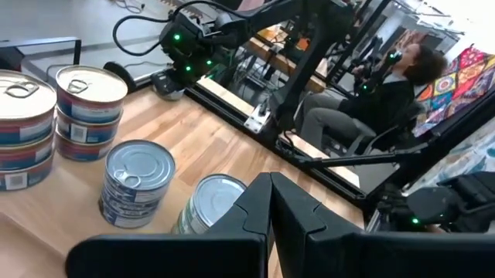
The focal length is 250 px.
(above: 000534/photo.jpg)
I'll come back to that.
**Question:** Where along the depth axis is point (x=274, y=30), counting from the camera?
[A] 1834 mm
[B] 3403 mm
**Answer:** A

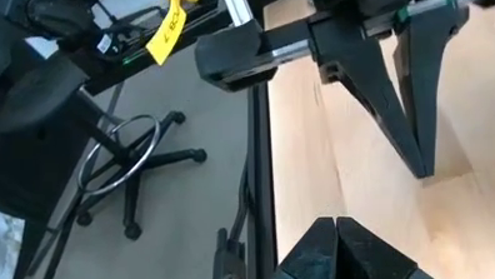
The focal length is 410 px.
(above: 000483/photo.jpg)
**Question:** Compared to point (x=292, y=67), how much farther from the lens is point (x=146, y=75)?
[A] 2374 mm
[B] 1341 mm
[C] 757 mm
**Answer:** A

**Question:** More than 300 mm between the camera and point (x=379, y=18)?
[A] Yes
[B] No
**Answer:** B

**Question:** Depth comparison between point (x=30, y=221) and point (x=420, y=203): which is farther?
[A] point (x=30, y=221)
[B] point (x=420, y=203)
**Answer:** A

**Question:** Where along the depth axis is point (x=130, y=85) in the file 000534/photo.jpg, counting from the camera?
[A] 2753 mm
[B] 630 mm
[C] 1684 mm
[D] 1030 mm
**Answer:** B

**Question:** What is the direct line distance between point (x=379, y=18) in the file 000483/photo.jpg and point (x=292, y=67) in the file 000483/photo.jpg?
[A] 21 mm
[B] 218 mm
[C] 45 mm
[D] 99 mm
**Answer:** B

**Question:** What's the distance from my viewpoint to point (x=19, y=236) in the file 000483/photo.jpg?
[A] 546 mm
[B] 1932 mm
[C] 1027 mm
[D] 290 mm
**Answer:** B

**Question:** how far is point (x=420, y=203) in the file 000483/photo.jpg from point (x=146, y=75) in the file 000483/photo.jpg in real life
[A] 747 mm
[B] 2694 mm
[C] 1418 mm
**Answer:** B

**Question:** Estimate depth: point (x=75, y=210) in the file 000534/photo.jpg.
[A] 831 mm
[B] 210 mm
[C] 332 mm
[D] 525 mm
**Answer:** C

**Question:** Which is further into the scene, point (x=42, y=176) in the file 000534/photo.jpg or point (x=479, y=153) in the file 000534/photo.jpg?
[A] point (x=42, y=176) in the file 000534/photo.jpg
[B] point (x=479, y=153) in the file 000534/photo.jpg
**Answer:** B

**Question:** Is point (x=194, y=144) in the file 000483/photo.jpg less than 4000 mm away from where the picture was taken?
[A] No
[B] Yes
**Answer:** B

